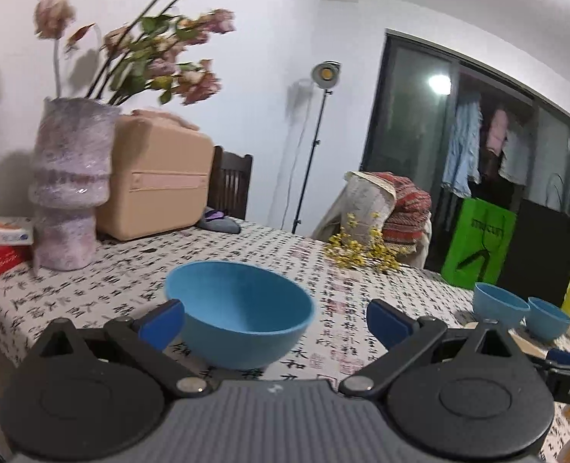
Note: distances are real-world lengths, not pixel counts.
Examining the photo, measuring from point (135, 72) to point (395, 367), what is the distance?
431 mm

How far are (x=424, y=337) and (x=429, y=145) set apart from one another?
244.0 cm

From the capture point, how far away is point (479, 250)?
72.5cm

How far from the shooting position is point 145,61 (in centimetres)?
32.5

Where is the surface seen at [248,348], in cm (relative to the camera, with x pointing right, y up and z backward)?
(-2.9, -9.5, -21.7)

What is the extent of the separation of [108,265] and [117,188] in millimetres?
138

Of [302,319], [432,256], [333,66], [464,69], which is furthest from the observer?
[432,256]

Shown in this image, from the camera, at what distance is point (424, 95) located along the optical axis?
2020 millimetres

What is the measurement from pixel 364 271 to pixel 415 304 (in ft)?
0.62

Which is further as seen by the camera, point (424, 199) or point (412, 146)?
point (412, 146)

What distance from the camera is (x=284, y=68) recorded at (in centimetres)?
159.4

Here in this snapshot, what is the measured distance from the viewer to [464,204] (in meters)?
0.79

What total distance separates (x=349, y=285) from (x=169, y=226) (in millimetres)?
411

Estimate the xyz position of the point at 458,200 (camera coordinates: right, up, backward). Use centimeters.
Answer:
(192.5, 34.4, -275.3)

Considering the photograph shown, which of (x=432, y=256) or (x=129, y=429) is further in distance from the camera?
(x=432, y=256)

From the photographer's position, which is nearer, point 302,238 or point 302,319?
point 302,319

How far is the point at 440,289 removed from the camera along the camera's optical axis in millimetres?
689

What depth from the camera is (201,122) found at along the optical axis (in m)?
0.91

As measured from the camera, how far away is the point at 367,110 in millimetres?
2024

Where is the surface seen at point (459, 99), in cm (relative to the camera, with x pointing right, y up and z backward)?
(190.1, 142.6, -244.3)

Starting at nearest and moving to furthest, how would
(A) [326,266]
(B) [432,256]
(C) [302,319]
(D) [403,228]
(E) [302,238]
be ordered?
(C) [302,319], (A) [326,266], (E) [302,238], (D) [403,228], (B) [432,256]

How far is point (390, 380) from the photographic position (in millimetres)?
62

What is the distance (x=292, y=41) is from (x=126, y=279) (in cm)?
180.4
